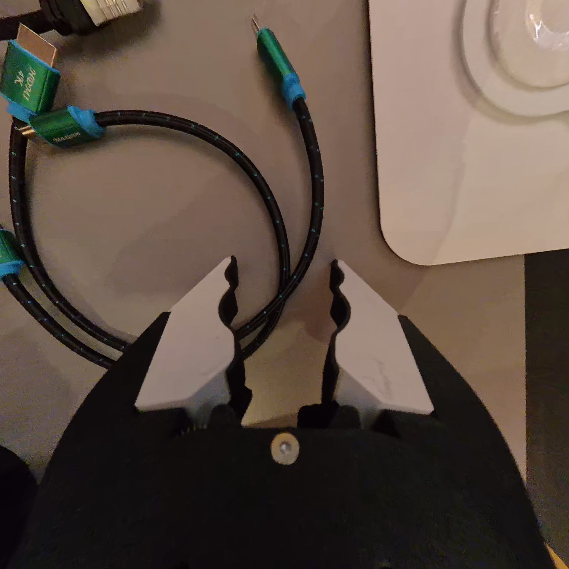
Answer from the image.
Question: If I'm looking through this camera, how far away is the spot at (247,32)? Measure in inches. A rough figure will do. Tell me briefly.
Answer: The camera is separated from the spot at (247,32) by 5 inches.

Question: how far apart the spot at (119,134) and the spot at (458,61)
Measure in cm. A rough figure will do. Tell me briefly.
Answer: The distance separating the spot at (119,134) and the spot at (458,61) is roughly 19 centimetres.

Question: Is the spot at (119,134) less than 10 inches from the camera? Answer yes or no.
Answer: Yes

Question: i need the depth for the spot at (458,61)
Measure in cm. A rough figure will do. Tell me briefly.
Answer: The spot at (458,61) lies at roughly 12 centimetres from the camera.

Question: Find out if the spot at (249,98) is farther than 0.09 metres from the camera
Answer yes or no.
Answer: Yes

